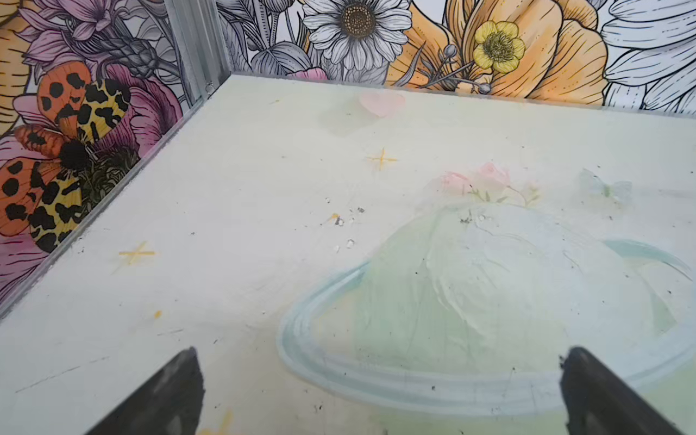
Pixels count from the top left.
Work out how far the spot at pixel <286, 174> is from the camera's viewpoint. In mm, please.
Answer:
about 319 mm
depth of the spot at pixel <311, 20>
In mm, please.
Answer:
about 422 mm
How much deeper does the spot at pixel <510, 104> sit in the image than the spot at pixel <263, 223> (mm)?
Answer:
about 97 mm
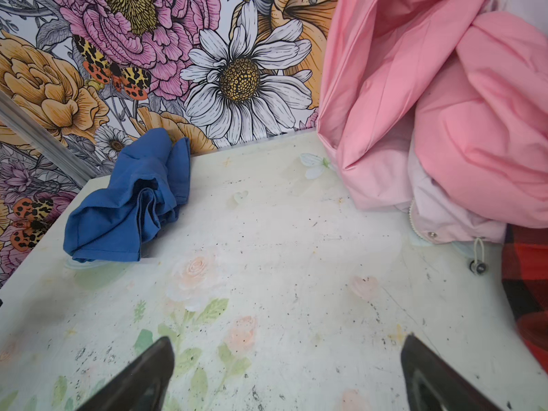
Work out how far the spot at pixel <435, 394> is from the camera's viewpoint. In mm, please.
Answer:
about 65 mm
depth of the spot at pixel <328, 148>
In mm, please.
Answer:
about 339 mm
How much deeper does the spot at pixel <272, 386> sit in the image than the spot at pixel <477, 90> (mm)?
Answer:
about 38 mm
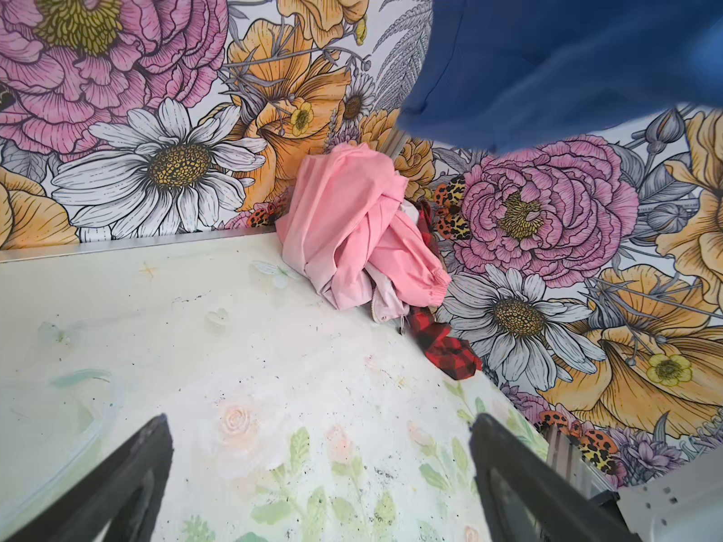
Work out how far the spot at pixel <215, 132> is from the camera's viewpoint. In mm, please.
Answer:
about 490 mm
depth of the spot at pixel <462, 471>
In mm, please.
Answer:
about 538 mm
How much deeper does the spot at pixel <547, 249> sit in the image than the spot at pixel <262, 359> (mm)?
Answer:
about 272 mm
